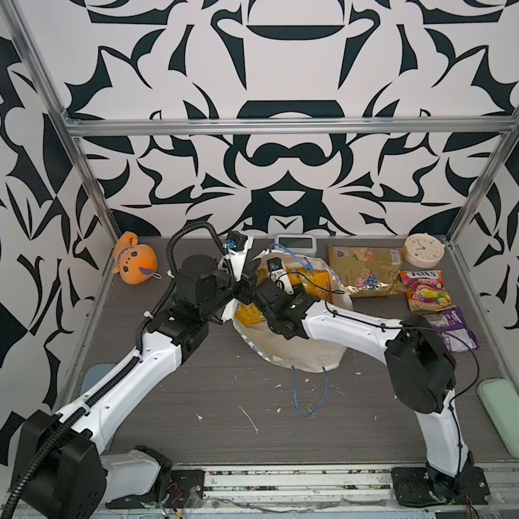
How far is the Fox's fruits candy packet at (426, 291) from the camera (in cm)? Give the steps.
Physical size: about 14.8 cm
Endpoints: (402, 291), (449, 291)
Size in the image = 449 - 402 = 47 px
Focal length: about 350 px
Depth = focal length * physical size / size in the image = 350 * 14.8 / 47 = 110.2 cm
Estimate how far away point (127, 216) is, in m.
1.203
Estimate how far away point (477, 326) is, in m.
1.022
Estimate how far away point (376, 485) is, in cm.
76.6
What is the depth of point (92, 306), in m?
1.122
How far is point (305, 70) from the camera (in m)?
0.864
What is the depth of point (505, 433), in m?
0.798
